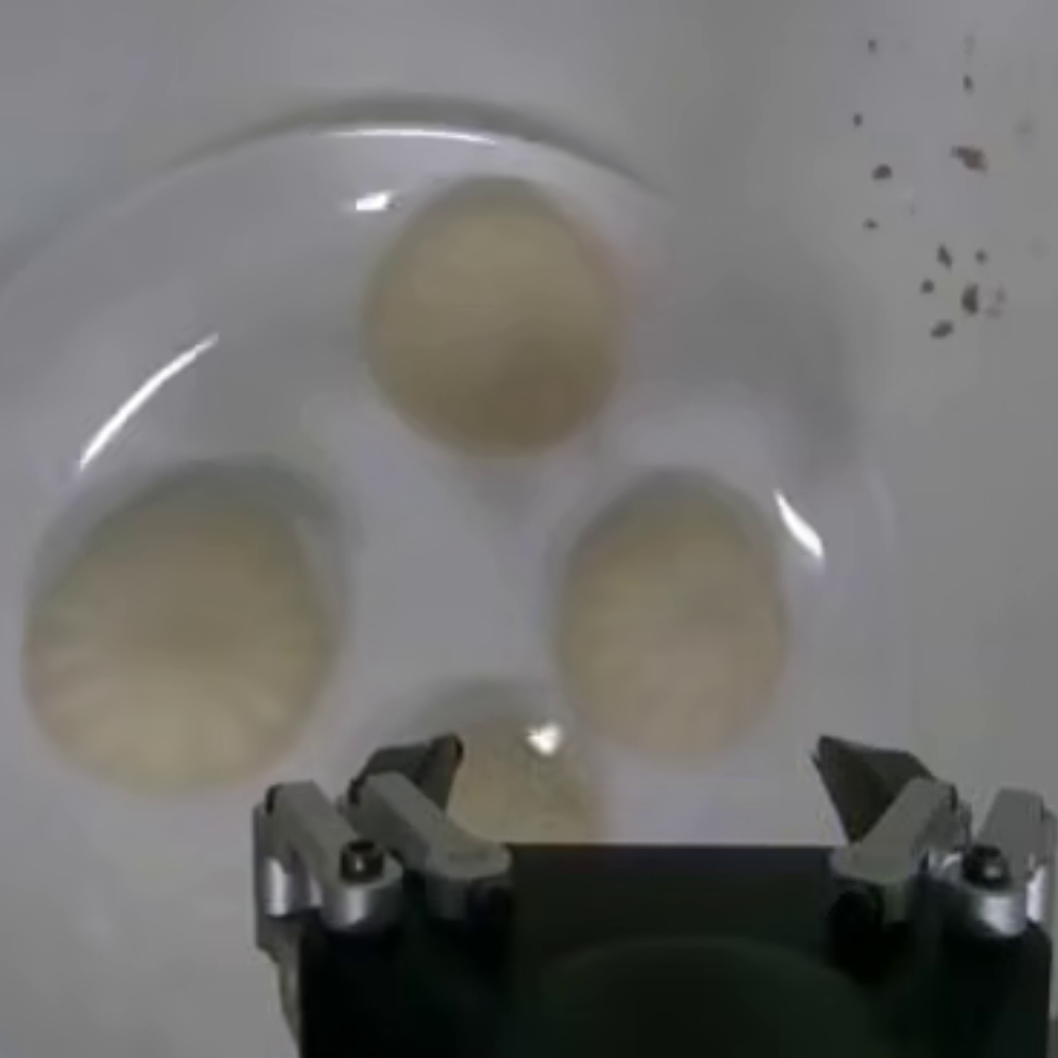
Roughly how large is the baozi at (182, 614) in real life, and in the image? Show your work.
Actual size ≈ 9.9 cm
Opposite edges: (182, 470), (182, 794)
Size in pixels = 794 - 470 = 324 px
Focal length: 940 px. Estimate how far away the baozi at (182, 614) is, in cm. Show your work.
Depth = focal length * actual size / size in pixels = 940 * 9.9 / 324 = 28.7 cm
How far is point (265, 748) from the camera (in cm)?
29.1
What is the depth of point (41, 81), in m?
0.28
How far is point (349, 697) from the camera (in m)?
0.30
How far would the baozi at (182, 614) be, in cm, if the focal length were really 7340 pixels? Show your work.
Depth = focal length * actual size / size in pixels = 7340 * 9.9 / 324 = 224.3 cm
